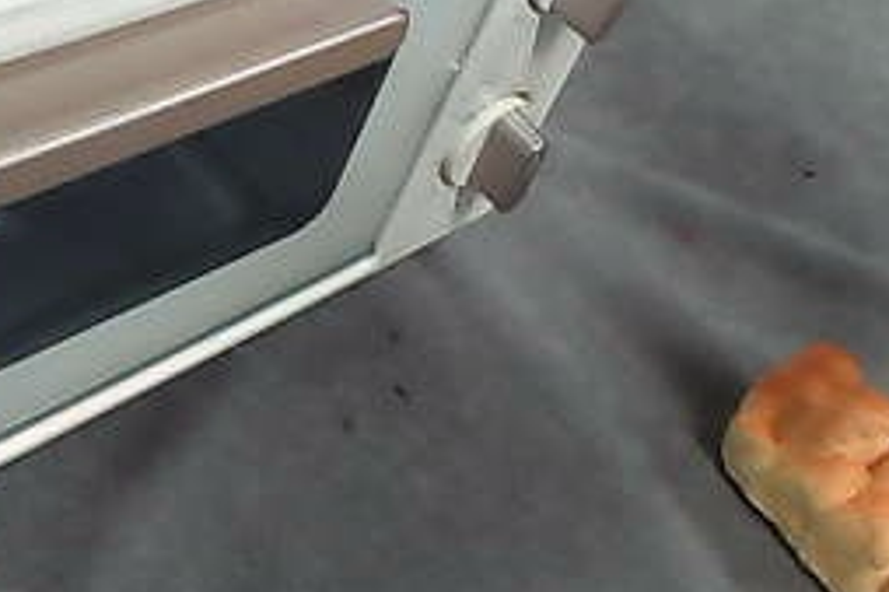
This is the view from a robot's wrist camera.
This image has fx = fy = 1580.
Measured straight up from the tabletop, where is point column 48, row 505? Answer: 0.0 cm
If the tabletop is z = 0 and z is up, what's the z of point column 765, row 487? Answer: 1.6 cm
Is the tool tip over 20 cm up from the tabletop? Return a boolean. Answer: True
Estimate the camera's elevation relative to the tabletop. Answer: 39.5 cm
